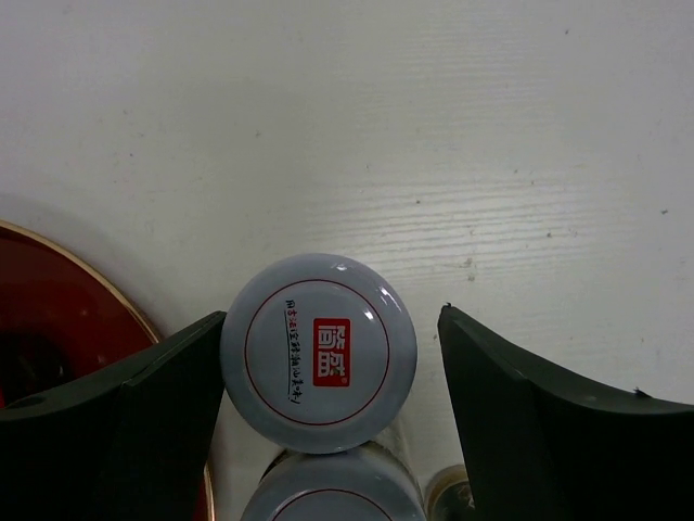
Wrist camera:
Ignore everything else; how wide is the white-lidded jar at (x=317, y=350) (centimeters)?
approx. 6.0 centimeters
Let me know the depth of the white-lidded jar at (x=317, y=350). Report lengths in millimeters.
approx. 130 millimeters
